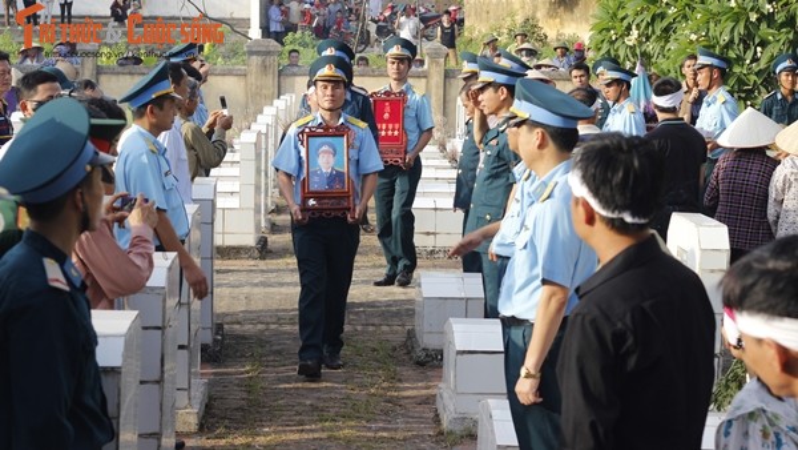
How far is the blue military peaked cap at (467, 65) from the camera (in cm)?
1303.9
